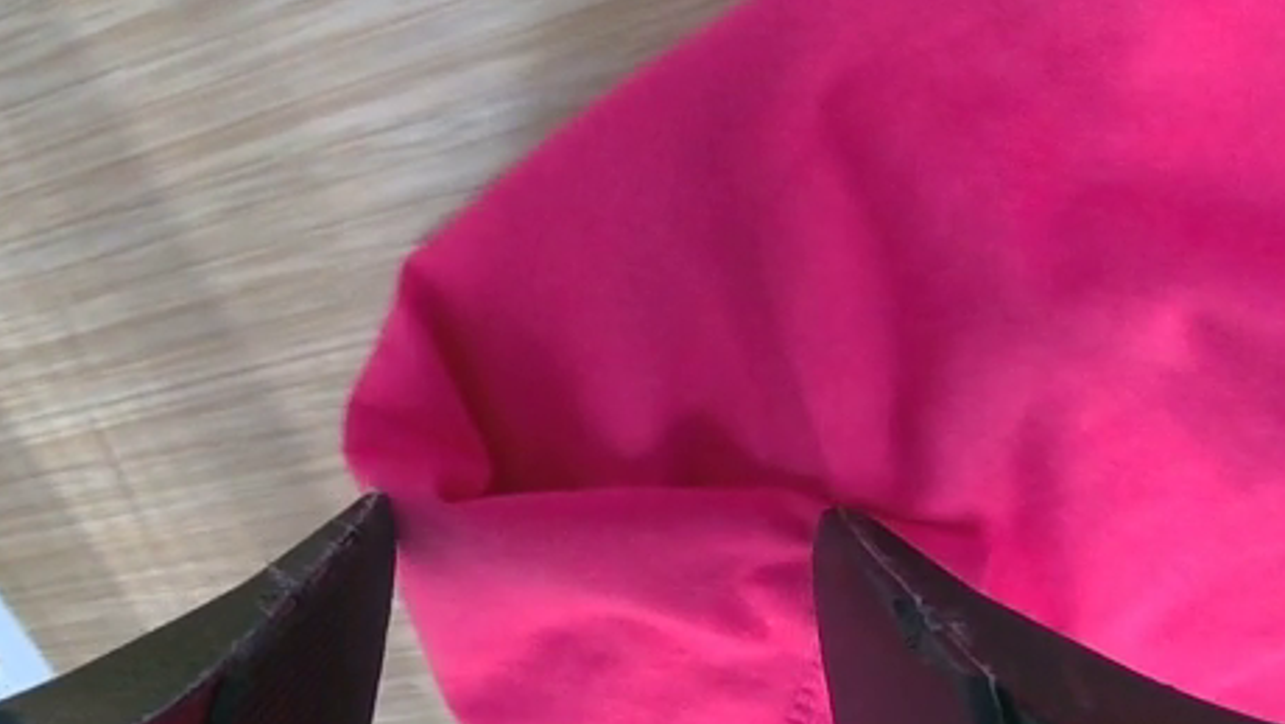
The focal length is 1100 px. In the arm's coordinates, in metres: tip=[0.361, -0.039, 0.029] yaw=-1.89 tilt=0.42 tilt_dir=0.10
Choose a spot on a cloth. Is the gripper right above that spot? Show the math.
Cloth: pixel (1071, 233)
Going straight down, the gripper lands at: (614, 517)
Offset right in the picture ≈ 0.054 m
Offset up in the picture ≈ 0.042 m
Picture right, in the arm's axes = (cos(yaw), sin(yaw)) = (cos(-1.89), sin(-1.89)) = (-0.314, -0.949)
Picture up, in the arm's axes = (-sin(yaw), cos(yaw)) = (0.949, -0.314)
Move = offset right × picture right + offset up × picture up = 0.054 × (-0.314, -0.949) + 0.042 × (0.949, -0.314) = (0.023, -0.064) m
Goal = tip + move = (0.361, -0.039) + (0.023, -0.064) = (0.384, -0.103) m
Distance to move = √(0.023² + (-0.064)²) = 0.068 m
Lined up (within 0.02 m)? 0.068 ≥ 0.02, so no
